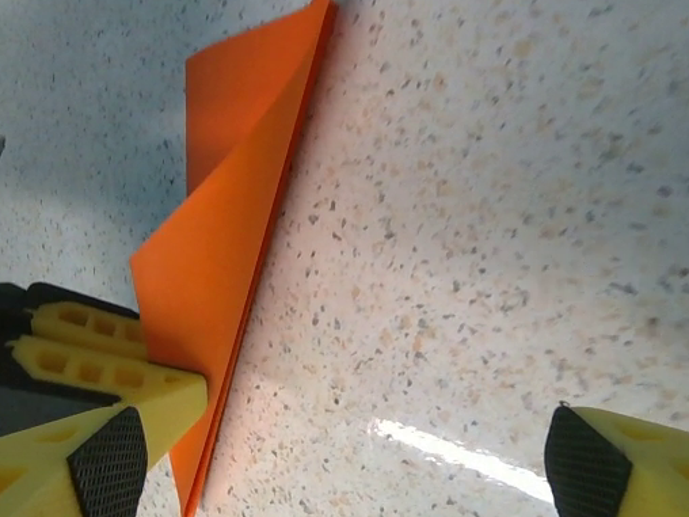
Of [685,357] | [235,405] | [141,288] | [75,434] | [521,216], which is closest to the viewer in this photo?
[75,434]

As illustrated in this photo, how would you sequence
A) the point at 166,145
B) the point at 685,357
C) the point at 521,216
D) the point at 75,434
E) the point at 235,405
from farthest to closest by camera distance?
the point at 166,145 → the point at 235,405 → the point at 521,216 → the point at 685,357 → the point at 75,434

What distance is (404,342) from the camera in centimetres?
15.9

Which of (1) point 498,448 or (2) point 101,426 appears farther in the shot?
(1) point 498,448

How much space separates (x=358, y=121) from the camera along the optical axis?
0.166 m

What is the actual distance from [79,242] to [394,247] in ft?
0.716

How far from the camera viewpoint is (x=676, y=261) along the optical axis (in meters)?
0.113

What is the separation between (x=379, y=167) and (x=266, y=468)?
12.3 centimetres

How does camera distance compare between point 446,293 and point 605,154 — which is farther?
point 446,293

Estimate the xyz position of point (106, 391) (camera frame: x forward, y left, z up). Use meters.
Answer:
(0.160, 0.072, -0.040)

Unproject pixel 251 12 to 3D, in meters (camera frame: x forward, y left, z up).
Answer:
(0.195, 0.035, 0.092)

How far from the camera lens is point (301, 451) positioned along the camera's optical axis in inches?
7.52

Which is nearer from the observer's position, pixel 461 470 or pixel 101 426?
pixel 101 426

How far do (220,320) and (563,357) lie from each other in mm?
107

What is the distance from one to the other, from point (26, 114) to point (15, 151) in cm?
3.2

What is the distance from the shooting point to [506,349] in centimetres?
13.9

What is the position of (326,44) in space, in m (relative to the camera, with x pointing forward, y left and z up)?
(0.171, 0.006, 0.070)

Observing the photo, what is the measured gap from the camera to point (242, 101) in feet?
0.638

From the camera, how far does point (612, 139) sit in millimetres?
119

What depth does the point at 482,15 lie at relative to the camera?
13.7cm

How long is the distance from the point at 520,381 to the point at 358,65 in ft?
0.341

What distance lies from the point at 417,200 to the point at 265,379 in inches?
3.68

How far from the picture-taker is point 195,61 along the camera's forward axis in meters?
0.218
